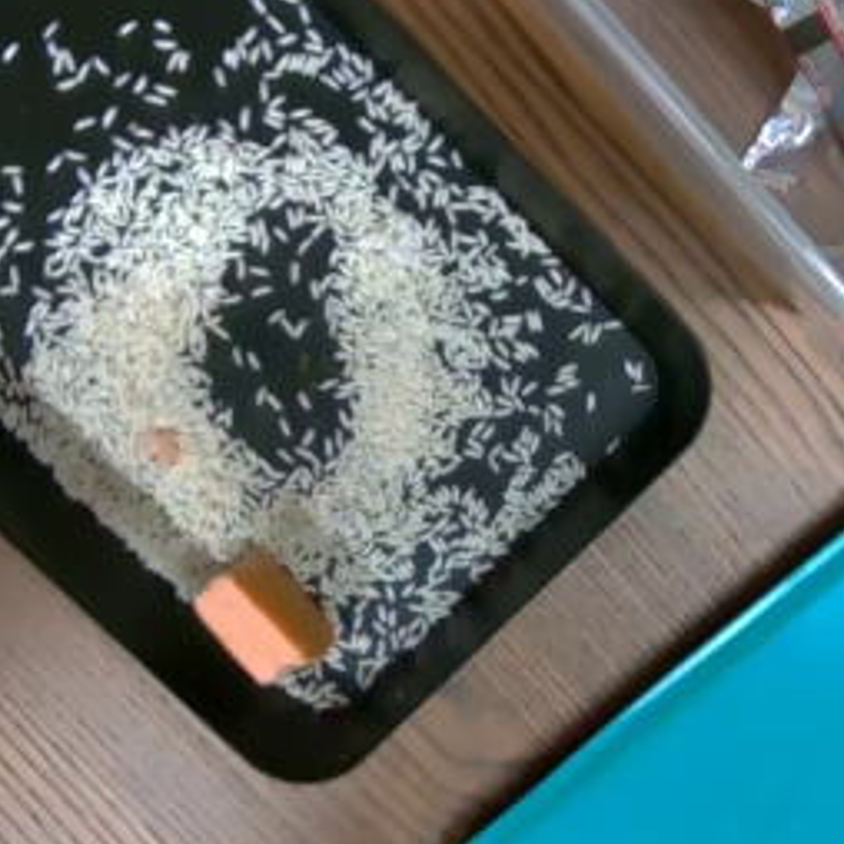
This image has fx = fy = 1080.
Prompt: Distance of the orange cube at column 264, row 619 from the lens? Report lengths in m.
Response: ~0.323 m

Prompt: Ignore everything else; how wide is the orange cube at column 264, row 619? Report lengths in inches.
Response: ~1.4 in

